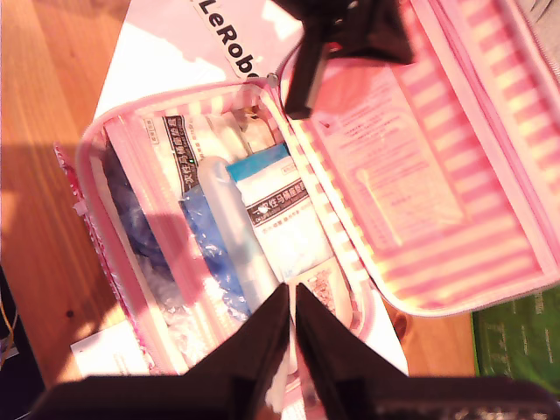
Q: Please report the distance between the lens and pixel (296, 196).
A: approximately 33.1 centimetres
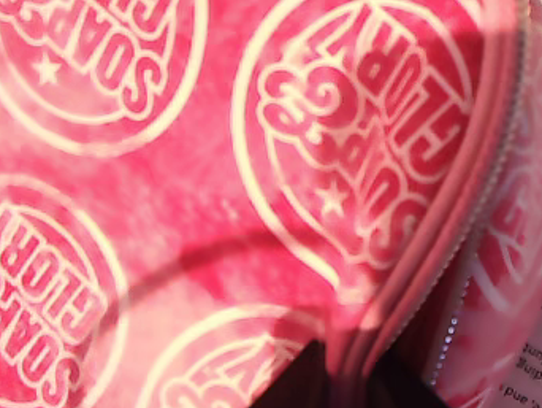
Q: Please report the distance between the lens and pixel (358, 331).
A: approximately 11.3 centimetres
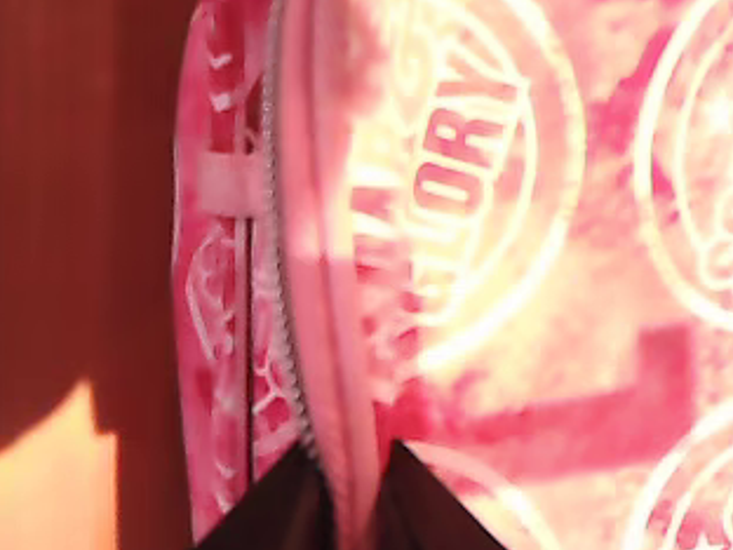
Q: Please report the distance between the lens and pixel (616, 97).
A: approximately 14.3 centimetres
